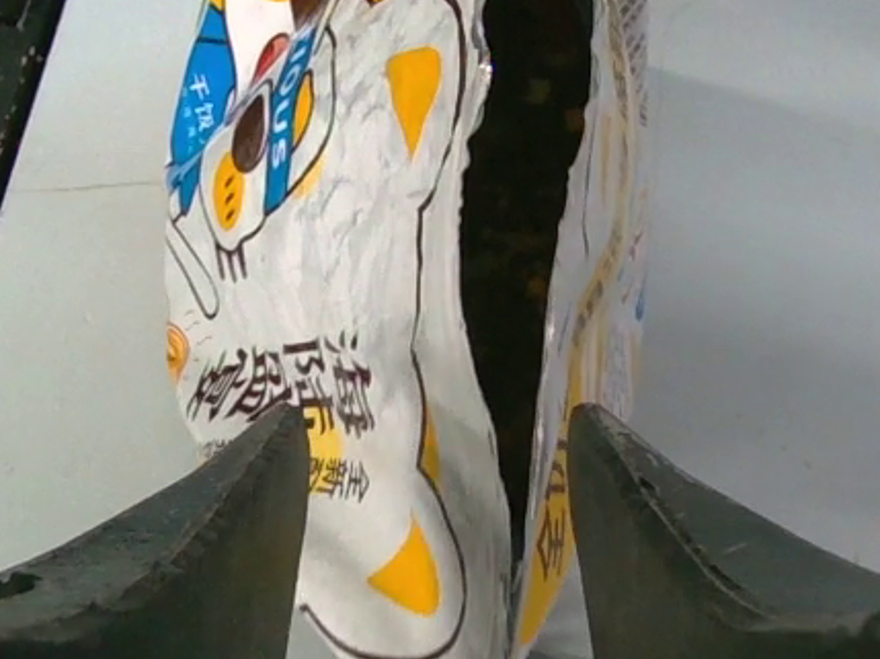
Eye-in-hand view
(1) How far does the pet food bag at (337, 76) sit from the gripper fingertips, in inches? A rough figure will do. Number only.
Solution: 4
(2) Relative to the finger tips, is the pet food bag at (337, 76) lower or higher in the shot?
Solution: higher
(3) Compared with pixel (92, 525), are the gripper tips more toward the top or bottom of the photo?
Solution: top
